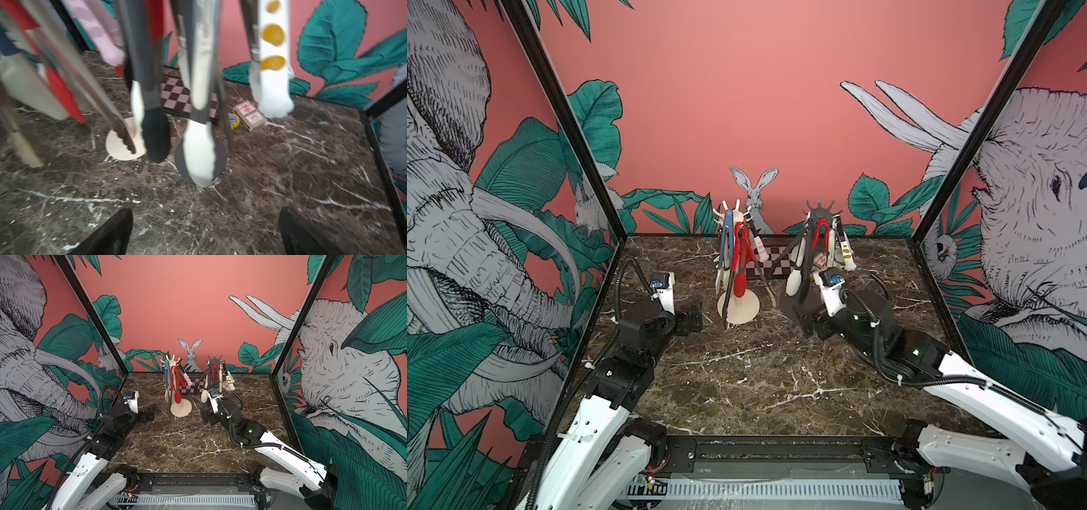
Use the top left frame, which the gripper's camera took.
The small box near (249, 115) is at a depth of 45.5 cm.
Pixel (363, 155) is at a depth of 40.5 cm.
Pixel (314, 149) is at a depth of 41.4 cm.
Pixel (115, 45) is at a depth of 20.9 cm.
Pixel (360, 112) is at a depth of 50.8 cm.
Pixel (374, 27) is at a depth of 38.3 cm.
